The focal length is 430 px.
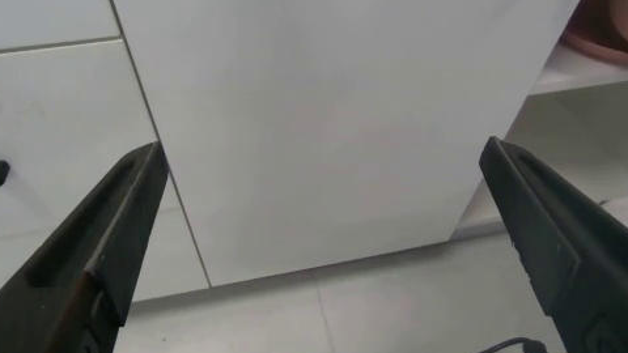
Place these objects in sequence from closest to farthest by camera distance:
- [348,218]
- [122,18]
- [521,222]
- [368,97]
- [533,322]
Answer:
[521,222], [122,18], [368,97], [348,218], [533,322]

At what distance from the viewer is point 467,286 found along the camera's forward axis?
0.773 meters

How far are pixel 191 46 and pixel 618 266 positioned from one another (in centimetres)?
29.6

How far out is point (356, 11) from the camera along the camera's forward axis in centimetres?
32.8

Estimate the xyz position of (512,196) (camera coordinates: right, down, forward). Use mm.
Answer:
(50, 5, 112)

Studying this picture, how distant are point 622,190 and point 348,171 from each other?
56.8cm

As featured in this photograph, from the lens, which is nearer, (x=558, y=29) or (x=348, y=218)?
(x=558, y=29)

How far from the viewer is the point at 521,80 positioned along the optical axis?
45.0cm

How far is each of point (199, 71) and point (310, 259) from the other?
15.00 inches

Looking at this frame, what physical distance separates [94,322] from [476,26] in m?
0.380

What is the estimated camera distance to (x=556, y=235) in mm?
94

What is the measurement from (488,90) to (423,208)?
211 millimetres

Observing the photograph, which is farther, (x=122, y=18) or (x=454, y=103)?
(x=454, y=103)

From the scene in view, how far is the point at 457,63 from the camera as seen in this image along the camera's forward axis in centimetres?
40.2

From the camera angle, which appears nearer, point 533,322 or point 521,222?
point 521,222

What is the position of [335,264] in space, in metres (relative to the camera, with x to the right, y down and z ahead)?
(0.036, 0.159, 0.779)

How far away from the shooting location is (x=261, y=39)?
0.324 metres

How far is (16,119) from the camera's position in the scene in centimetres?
32.3

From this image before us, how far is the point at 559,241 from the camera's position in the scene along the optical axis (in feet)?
0.305

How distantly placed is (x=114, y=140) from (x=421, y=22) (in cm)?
27.8

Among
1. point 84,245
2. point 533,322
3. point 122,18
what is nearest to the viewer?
point 84,245

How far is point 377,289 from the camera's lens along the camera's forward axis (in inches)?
29.81

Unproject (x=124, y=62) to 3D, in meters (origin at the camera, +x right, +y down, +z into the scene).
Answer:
(-0.140, -0.084, 0.308)
